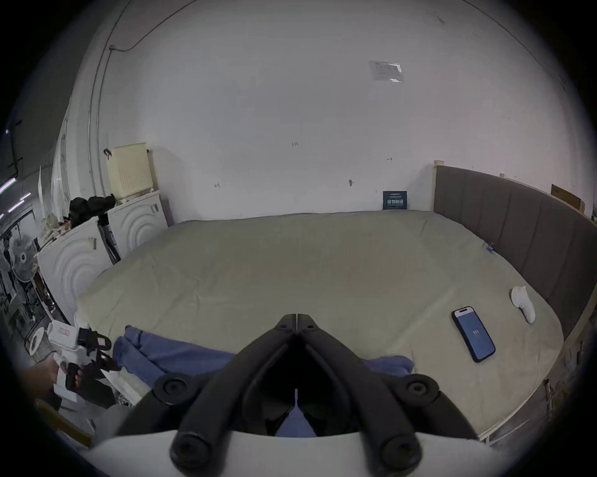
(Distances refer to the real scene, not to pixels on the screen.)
Straight-line distance, the point at [256, 250] to the point at [382, 267]? Tell me briefly.
Roughly 49.1 cm in a straight line.

Along the viewing direction, how far away is the point at [181, 152]? Answer in a sentence.
I'd say 117.2 cm.

If I drew a straight line from the point at [216, 217] to the point at [253, 330], how long would it be? Tell me briefly.
~123.1 cm

Can you tell if the point at [256, 250] is more than 30 cm away from the camera?
yes

